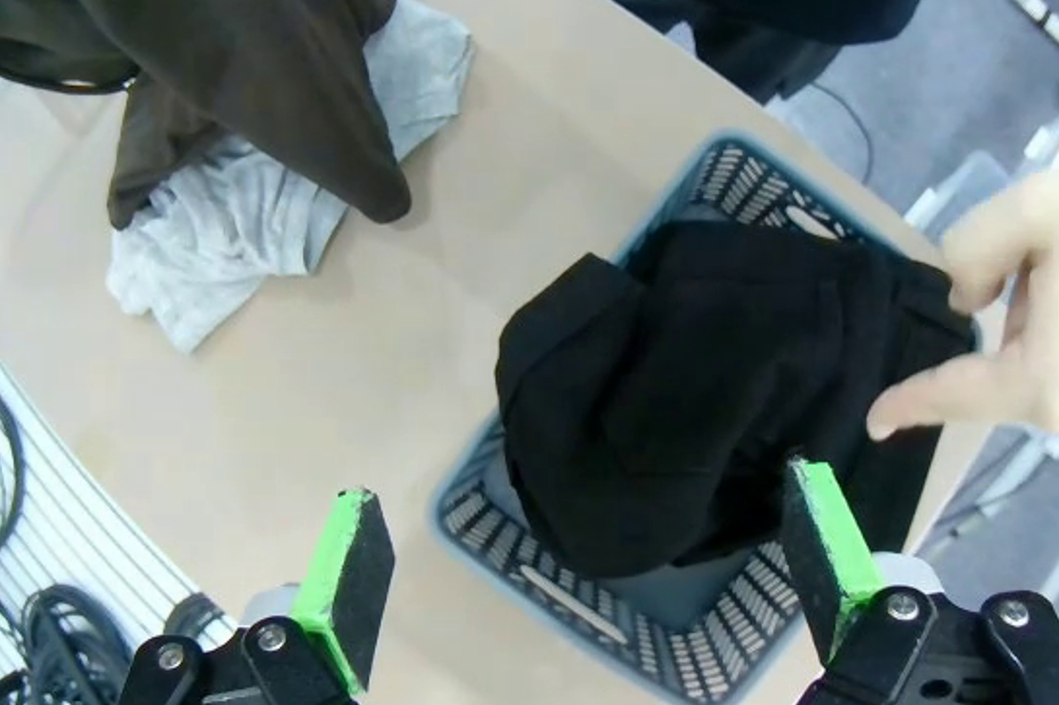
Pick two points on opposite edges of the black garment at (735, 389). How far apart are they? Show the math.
True size ≈ 19.2 cm
Opposite edges: (719, 223), (751, 542)
Size in the image = √((751 − 719)² + (542 − 223)²) = 321 px
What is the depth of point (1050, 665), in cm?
7.5
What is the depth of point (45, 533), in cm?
60.8
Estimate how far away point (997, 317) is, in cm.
54.3
